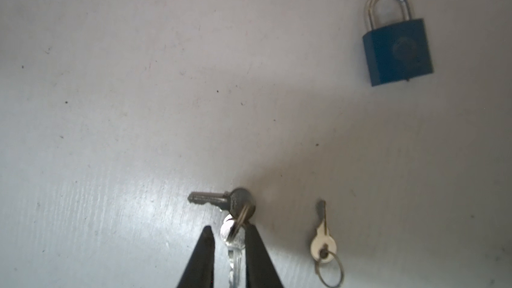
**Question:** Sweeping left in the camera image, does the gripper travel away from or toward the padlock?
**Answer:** away from

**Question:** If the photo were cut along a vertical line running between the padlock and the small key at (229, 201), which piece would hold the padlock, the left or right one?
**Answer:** right

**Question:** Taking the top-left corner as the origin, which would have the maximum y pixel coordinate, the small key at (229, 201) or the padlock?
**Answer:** the small key

